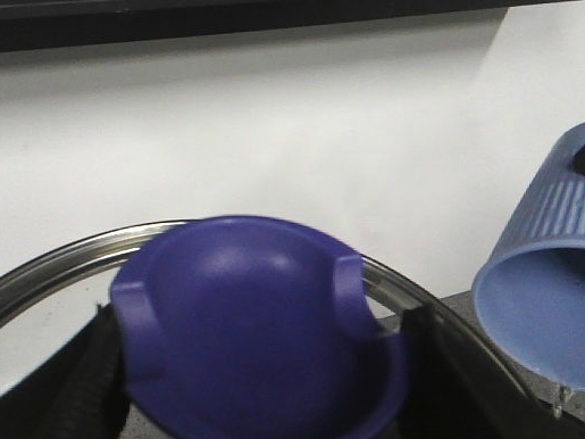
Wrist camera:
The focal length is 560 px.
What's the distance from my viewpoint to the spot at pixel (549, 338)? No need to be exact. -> Somewhere near 24 cm.
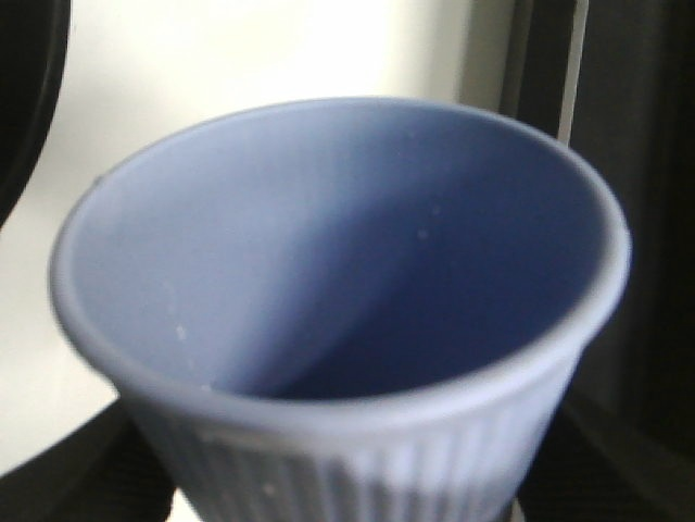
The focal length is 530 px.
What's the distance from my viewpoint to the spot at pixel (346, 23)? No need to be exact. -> Somewhere near 36 cm.
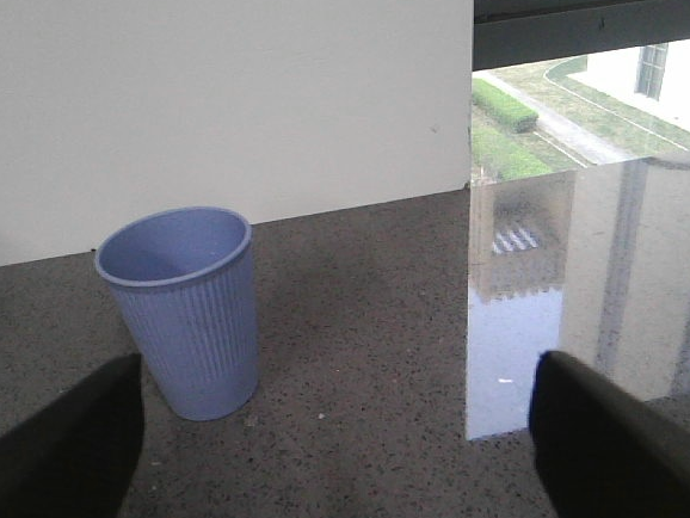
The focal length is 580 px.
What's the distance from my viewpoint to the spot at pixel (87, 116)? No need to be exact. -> Somewhere near 49 cm.
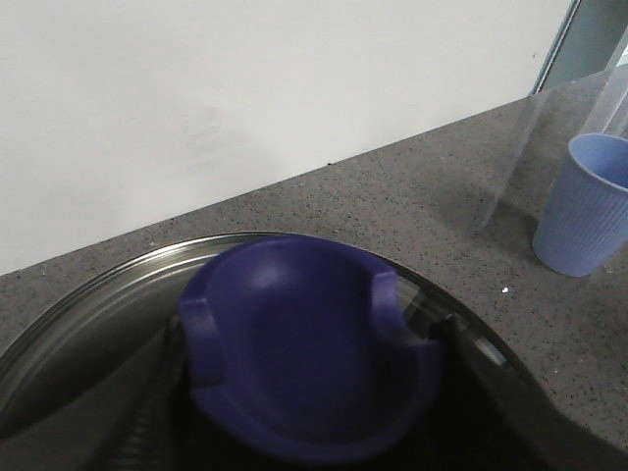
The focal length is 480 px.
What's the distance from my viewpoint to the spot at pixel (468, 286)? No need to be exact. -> Somewhere near 40 cm.
